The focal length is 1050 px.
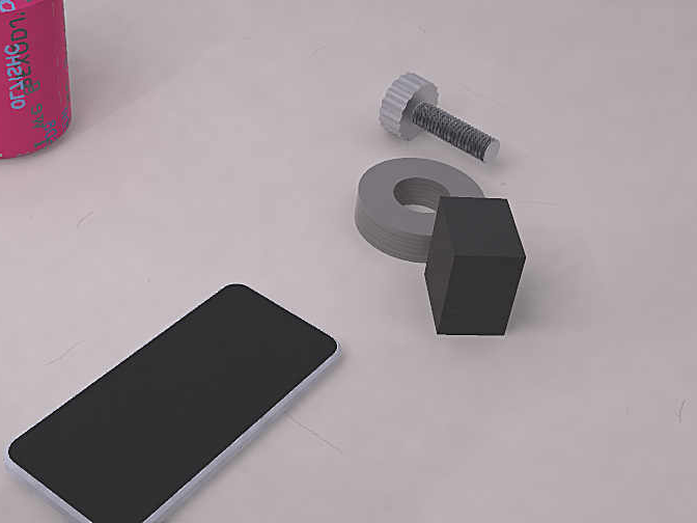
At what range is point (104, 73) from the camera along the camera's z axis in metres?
0.670

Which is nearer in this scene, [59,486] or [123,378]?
[59,486]

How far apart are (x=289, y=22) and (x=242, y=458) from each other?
39.3 cm

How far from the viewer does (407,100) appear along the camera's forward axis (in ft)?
2.042

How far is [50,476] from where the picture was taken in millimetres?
421

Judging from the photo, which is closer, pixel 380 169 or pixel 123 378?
pixel 123 378

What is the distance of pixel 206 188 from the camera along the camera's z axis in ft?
1.935

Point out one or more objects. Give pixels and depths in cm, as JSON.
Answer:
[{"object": "block", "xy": [473, 266], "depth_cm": 49.1}, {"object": "bolt", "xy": [421, 114], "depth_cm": 63.0}, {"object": "phone", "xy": [172, 410], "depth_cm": 45.3}]

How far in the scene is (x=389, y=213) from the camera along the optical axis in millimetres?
559

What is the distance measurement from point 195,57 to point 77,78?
80mm

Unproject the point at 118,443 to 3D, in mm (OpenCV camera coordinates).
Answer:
(-95, 75, 437)

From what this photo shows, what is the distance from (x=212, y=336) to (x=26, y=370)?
8.3 cm

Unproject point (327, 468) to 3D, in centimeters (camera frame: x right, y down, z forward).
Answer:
(-0.9, 8.8, 44.9)

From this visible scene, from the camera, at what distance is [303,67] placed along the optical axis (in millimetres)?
702

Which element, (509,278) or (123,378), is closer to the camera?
(123,378)

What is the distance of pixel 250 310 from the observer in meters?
0.506

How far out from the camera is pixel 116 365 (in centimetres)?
47.0

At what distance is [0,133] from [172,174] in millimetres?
94
